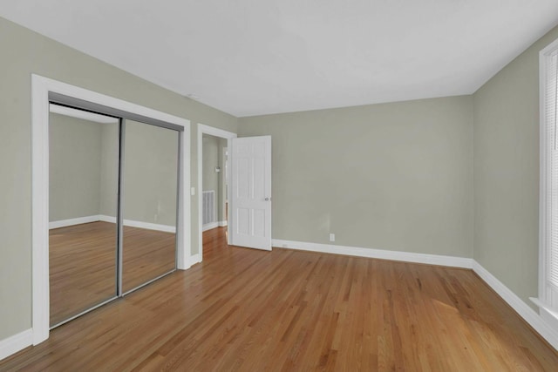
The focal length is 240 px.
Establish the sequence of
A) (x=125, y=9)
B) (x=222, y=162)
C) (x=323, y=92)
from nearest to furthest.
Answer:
1. (x=125, y=9)
2. (x=323, y=92)
3. (x=222, y=162)

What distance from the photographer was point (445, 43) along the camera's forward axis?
2.21 meters

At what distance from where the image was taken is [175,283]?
3.15 m

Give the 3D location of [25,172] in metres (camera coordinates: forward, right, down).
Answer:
(1.95, -2.03, -0.11)

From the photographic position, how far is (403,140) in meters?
3.92

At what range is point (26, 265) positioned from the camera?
196cm

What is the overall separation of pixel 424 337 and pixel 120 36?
3687mm

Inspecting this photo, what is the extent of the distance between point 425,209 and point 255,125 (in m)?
3.37

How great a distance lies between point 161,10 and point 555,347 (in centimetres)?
400

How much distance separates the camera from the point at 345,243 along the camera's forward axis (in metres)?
4.27

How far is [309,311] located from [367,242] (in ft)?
6.72

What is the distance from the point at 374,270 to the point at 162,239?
10.2 ft

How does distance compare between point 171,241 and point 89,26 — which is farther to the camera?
point 171,241

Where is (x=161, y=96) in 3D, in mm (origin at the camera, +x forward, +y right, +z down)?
(3221, -1553, -1189)

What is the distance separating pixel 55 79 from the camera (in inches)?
83.8

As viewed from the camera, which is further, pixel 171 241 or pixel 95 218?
pixel 171 241

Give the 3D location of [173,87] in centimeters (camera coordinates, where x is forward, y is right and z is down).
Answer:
(328, -142, -133)

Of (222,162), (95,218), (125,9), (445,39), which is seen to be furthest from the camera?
(222,162)

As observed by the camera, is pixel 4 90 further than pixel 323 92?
No

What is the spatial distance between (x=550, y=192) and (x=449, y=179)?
5.47 feet

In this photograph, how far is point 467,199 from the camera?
143 inches

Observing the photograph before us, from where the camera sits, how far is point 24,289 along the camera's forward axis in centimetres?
196

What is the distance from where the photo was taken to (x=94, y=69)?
2.44 m
